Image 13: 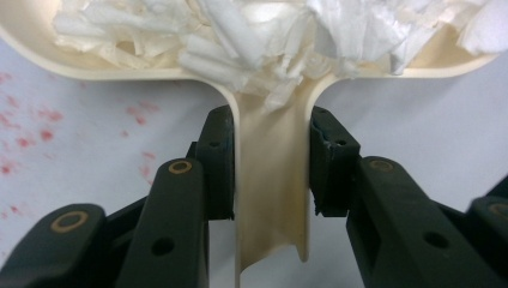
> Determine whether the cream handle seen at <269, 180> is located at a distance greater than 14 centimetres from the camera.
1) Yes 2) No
2) No
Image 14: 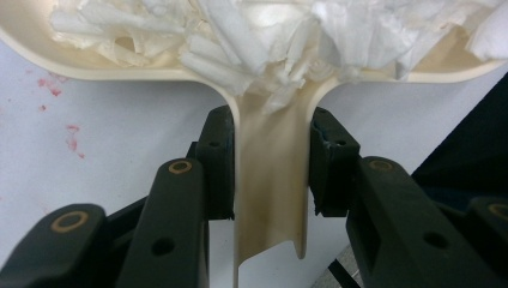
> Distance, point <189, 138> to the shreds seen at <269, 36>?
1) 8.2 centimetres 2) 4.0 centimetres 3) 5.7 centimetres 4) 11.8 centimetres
3) 5.7 centimetres
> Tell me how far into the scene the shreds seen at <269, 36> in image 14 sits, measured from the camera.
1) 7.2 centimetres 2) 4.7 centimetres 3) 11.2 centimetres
1) 7.2 centimetres
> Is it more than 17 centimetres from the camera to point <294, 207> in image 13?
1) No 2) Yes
1) No
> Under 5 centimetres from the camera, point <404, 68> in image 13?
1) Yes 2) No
2) No
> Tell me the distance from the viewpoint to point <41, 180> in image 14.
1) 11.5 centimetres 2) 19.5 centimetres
1) 11.5 centimetres
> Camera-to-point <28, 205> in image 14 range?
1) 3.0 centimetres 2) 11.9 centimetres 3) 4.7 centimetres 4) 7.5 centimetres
2) 11.9 centimetres
